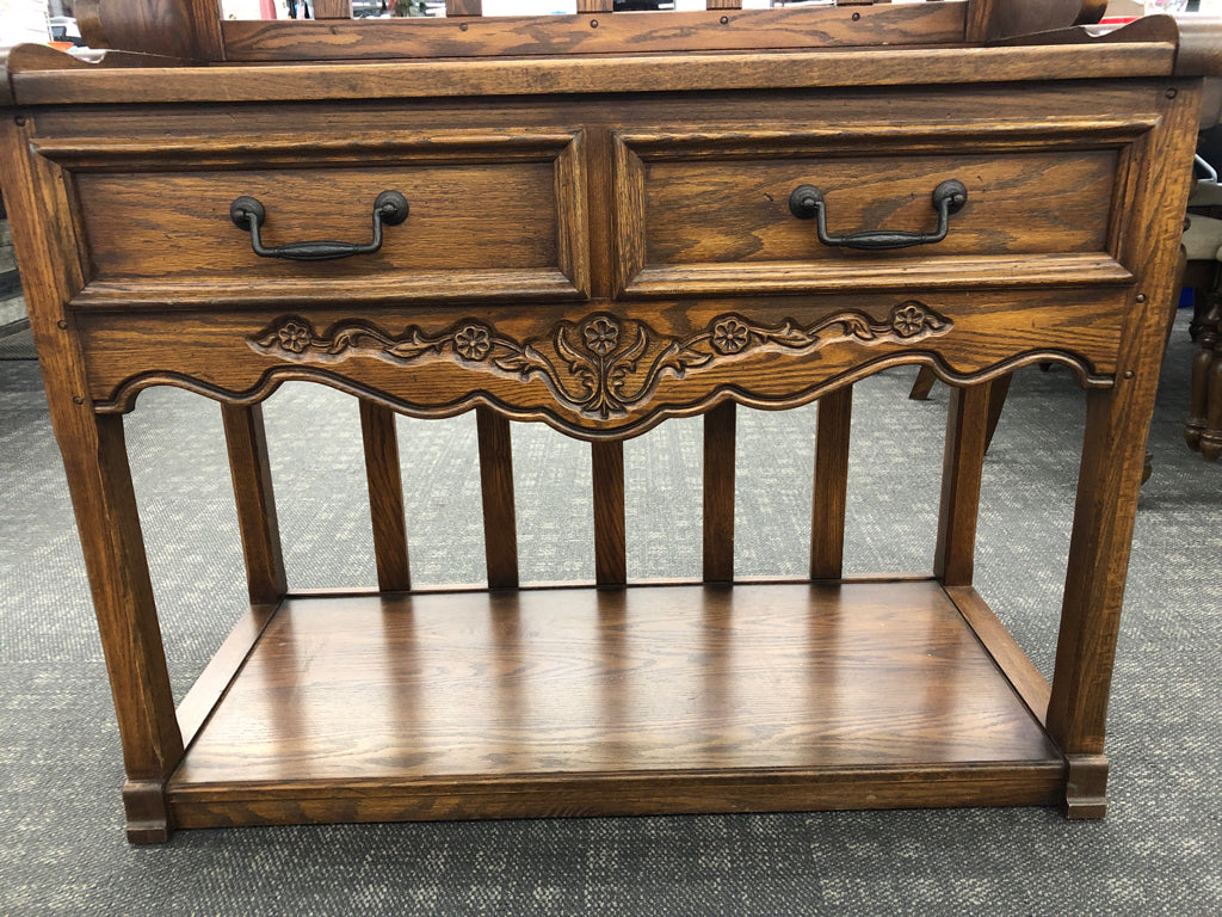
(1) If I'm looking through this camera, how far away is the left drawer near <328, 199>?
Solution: 1.33 m.
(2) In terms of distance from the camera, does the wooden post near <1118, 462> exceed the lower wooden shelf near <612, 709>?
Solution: No.
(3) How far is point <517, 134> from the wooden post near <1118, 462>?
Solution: 0.71 m.
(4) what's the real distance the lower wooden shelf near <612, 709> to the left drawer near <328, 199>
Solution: 0.70 m.
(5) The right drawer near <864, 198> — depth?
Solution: 1.34 m.
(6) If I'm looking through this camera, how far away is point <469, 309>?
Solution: 1.37 m.
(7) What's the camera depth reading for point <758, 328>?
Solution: 1.38 m.
